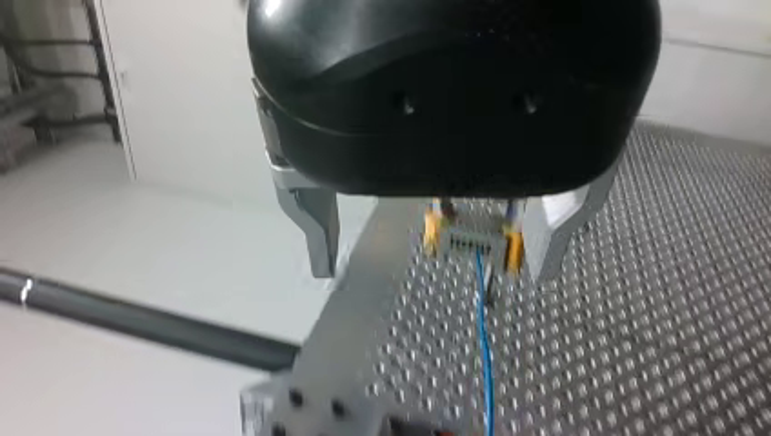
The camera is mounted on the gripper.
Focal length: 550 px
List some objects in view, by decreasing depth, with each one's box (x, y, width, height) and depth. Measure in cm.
1. black pipe: [27, 114, 88, 15]; 190.2 cm
2. black pipe: [84, 0, 38, 144]; 183.6 cm
3. black pipe: [5, 45, 95, 35]; 177.6 cm
4. black pipe: [0, 36, 96, 11]; 172.8 cm
5. black pipe: [0, 271, 300, 101]; 46.6 cm

